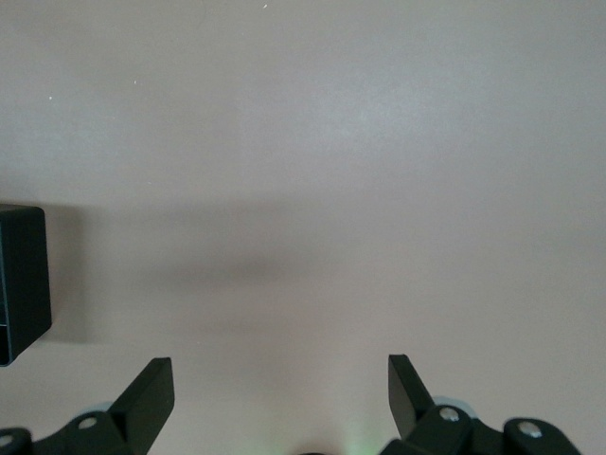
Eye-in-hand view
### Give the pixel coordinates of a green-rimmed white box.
green-rimmed white box not visible

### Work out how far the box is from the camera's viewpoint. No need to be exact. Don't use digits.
fifty-six centimetres

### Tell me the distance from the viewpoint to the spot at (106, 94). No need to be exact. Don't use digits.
fifty-eight centimetres

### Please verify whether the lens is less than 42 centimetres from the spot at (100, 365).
no

